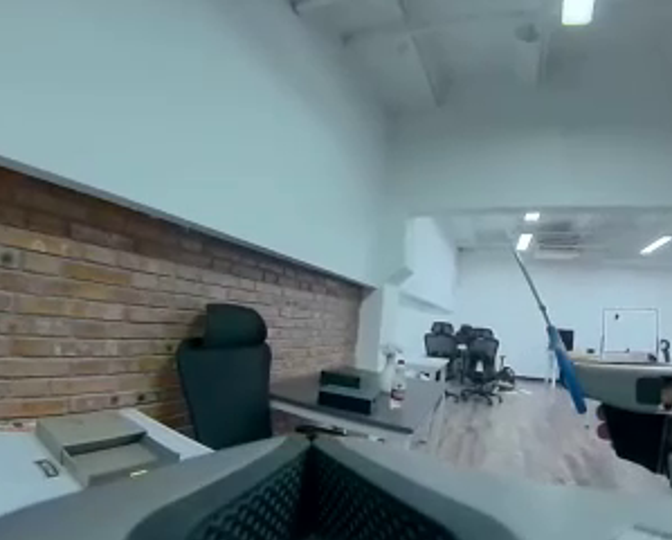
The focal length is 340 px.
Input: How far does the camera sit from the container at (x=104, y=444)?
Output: 0.658 meters
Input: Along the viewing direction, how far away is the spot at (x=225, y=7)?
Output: 1.145 meters
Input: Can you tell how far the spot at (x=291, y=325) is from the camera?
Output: 1.901 meters
